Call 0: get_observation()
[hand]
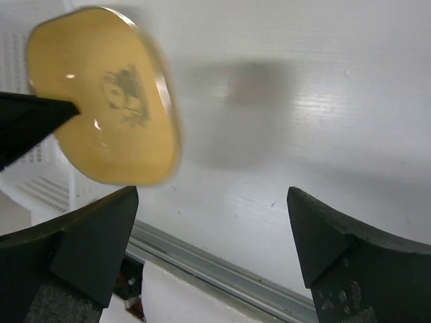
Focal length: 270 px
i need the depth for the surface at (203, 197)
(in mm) 397 mm.
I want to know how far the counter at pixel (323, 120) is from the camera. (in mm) 297 mm.
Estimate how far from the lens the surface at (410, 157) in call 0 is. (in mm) 261 mm.
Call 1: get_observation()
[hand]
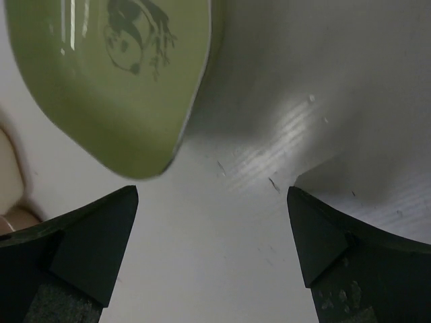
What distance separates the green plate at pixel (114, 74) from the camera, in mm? 181 mm.
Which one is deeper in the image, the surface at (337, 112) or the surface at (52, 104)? The surface at (52, 104).
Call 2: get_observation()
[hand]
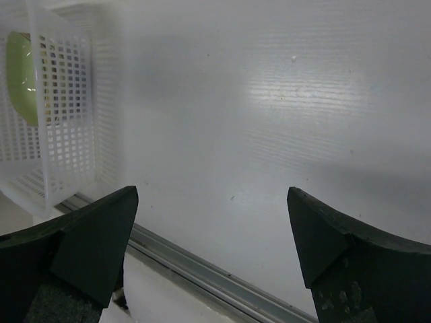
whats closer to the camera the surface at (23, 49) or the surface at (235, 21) The surface at (235, 21).
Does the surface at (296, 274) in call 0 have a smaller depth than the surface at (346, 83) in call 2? Nope.
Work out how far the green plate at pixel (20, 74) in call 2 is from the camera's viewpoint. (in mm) 451 mm.
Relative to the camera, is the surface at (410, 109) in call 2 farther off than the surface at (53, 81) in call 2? Nope.
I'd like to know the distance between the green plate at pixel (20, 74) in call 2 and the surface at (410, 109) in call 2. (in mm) 567 mm.
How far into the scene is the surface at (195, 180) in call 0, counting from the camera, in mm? 400 mm.
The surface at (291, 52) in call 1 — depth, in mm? 122 mm.
